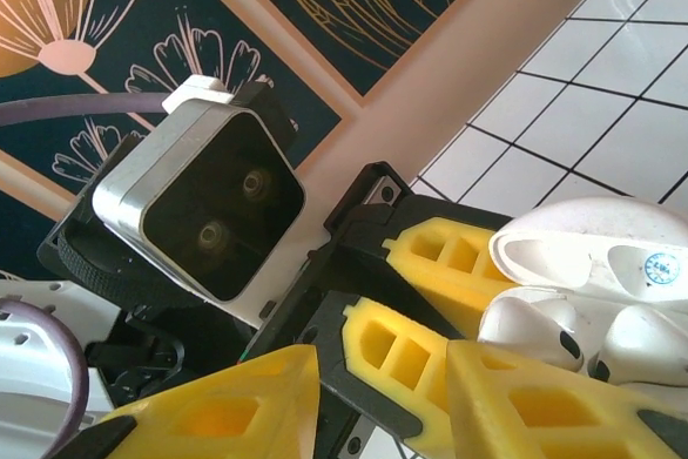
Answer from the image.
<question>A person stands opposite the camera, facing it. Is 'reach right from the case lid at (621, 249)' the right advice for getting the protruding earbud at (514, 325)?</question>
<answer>yes</answer>
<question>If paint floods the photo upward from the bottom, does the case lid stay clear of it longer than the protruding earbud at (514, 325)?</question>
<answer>yes</answer>
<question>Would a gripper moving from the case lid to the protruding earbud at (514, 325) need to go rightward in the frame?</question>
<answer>no</answer>
